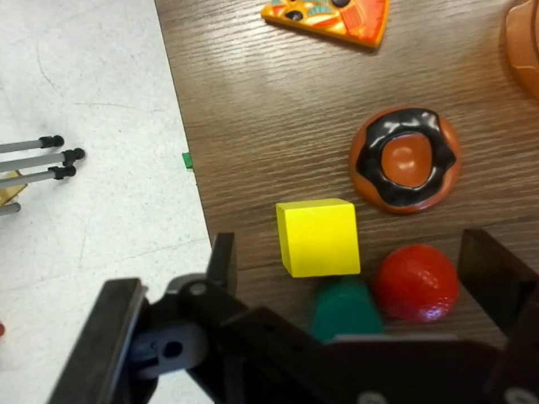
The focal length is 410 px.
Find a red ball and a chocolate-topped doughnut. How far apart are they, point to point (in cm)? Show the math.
Red ball: at (418, 283), depth ≈ 21.7 cm
Chocolate-topped doughnut: at (405, 160), depth ≈ 22.0 cm
Offset across the image ≈ 6.6 cm
Depth offset = 22.0 − 21.7 = 0.3 cm
Straight-line distance = √(offset across the image² + depth offset²) = √(6.6² + 0.3²) = 6.6 cm
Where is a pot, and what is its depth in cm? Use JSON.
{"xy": [519, 42], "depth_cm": 19.0}
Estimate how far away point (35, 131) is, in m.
1.05
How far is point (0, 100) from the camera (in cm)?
105.1
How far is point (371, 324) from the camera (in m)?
0.22
